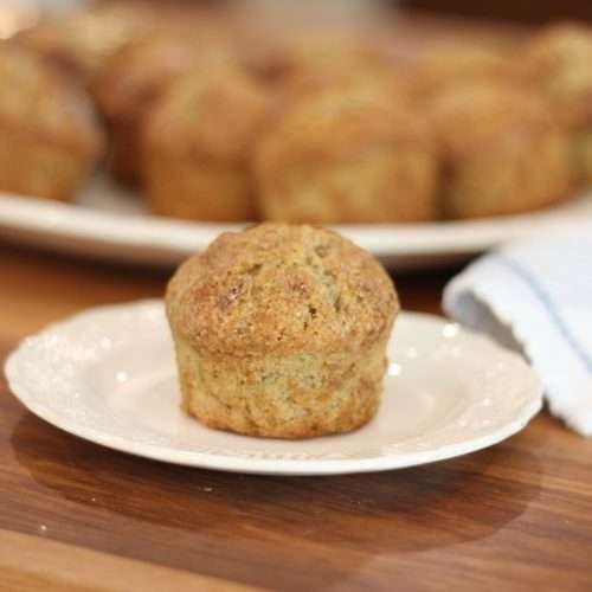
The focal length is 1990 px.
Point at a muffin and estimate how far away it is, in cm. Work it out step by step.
Pixel: (282, 332)
Endpoints: (171, 327), (388, 336)
Apparent size = √((388 - 171)² + (336 - 327)²) = 217 px
Physical size ≈ 6.8 cm
Depth = focal length × physical size / apparent size = 1990 × 6.8 / 217 = 62.4 cm
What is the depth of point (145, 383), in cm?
66.5
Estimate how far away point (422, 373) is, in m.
0.677
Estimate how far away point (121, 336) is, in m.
0.691
